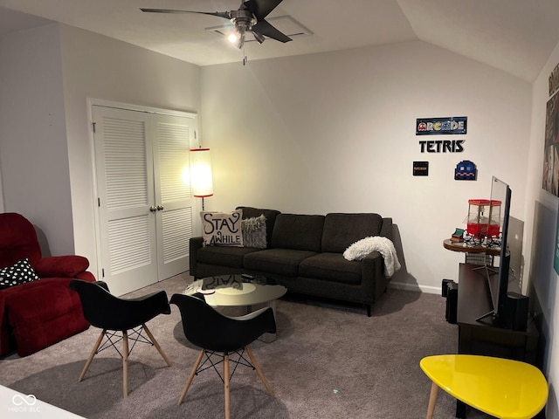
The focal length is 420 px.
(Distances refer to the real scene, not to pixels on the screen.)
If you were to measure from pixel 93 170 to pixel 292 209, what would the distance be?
223cm

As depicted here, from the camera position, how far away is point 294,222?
4.80 meters

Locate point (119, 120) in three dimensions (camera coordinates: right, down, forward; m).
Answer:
(-1.63, -0.91, 4.30)

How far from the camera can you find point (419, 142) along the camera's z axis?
171 inches

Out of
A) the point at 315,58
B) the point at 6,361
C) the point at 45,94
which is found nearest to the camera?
the point at 6,361

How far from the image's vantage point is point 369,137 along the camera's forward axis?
4574 mm

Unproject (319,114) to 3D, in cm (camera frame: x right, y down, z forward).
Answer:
(45, -108, 480)

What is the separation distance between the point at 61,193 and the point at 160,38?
178 centimetres

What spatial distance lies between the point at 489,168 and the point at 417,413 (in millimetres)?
2629

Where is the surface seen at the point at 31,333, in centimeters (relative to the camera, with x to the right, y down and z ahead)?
(-185, 93, 314)

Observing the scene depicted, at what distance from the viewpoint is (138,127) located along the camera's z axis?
4516 millimetres

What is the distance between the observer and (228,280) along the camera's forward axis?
12.1ft

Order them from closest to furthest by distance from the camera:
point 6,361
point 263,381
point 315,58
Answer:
point 263,381 → point 6,361 → point 315,58

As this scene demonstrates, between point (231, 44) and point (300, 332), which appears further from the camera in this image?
point (231, 44)

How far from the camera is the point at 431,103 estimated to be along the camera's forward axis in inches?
167

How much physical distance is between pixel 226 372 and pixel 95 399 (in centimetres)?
90

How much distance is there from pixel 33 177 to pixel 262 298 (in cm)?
262

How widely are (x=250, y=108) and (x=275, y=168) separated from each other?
32.0 inches

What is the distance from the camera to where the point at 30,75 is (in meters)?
3.93

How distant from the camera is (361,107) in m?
4.58

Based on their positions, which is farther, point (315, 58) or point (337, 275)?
point (315, 58)

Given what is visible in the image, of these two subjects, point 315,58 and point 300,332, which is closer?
point 300,332

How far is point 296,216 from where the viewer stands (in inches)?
191
